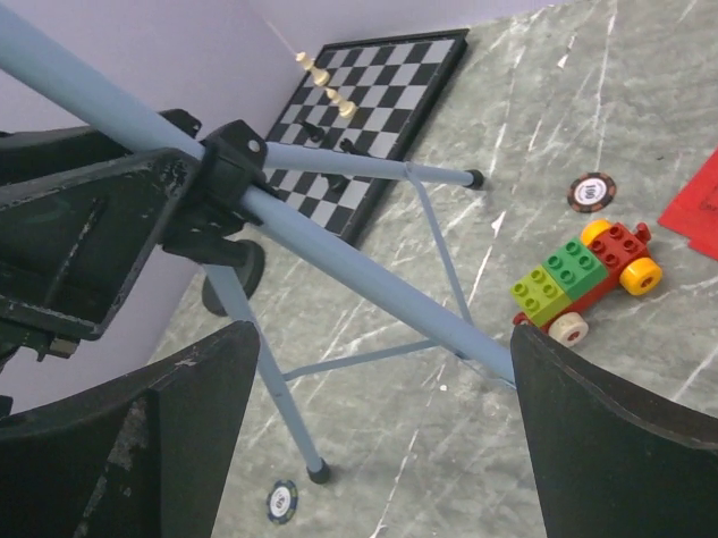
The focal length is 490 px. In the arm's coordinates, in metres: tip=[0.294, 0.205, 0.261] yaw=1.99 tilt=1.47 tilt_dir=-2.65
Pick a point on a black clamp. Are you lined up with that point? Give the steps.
Black clamp: pixel (210, 216)
Where the gripper would land if lowered straight down: (617, 470)
Gap right in the picture ≈ -0.090 m
Gap up in the picture ≈ 0.076 m
Picture right, in the arm's axes = (cos(yaw), sin(yaw)) = (cos(1.99), sin(1.99)) = (-0.407, 0.913)
Picture up, in the arm's axes = (-sin(yaw), cos(yaw)) = (-0.913, -0.407)
Move = gap right × picture right + gap up × picture up = -0.090 × (-0.407, 0.913) + 0.076 × (-0.913, -0.407) = (-0.033, -0.113) m
Target = tip + move = (0.294, 0.205) + (-0.033, -0.113) = (0.261, 0.092) m
Distance to move = √((-0.033)² + (-0.113)²) = 0.118 m
Lined up (within 0.02 m)? 0.118 ≥ 0.02, so no
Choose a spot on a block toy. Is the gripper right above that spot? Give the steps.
Block toy: pixel (601, 261)
Where the gripper would land if lowered straight down: (617, 470)
Gap right in the picture ≈ 0.028 m, after correcting for the viewing angle (in raw pixels, the point is left of the landing spot)
Gap up in the picture ≈ 0.137 m
Picture right, in the arm's axes = (cos(yaw), sin(yaw)) = (cos(1.99), sin(1.99)) = (-0.407, 0.913)
Picture up, in the arm's axes = (-sin(yaw), cos(yaw)) = (-0.913, -0.407)
Move = gap right × picture right + gap up × picture up = 0.028 × (-0.407, 0.913) + 0.137 × (-0.913, -0.407) = (-0.136, -0.030) m
Target = tip + move = (0.294, 0.205) + (-0.136, -0.030) = (0.158, 0.175) m
Distance to move = √((-0.136)² + (-0.030)²) = 0.139 m
Lined up (within 0.02 m)? 0.139 ≥ 0.02, so no
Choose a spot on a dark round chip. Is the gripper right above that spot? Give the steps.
Dark round chip: pixel (591, 192)
Where the gripper would land if lowered straight down: (617, 470)
Gap right in the picture ≈ 0.030 m, after correcting for the viewing angle (in raw pixels, the point is left of the landing spot)
Gap up in the picture ≈ 0.222 m
Picture right, in the arm's axes = (cos(yaw), sin(yaw)) = (cos(1.99), sin(1.99)) = (-0.407, 0.913)
Picture up, in the arm's axes = (-sin(yaw), cos(yaw)) = (-0.913, -0.407)
Move = gap right × picture right + gap up × picture up = 0.030 × (-0.407, 0.913) + 0.222 × (-0.913, -0.407) = (-0.215, -0.063) m
Target = tip + move = (0.294, 0.205) + (-0.215, -0.063) = (0.079, 0.142) m
Distance to move = √((-0.215)² + (-0.063)²) = 0.224 m
Lined up (within 0.02 m)? 0.224 ≥ 0.02, so no
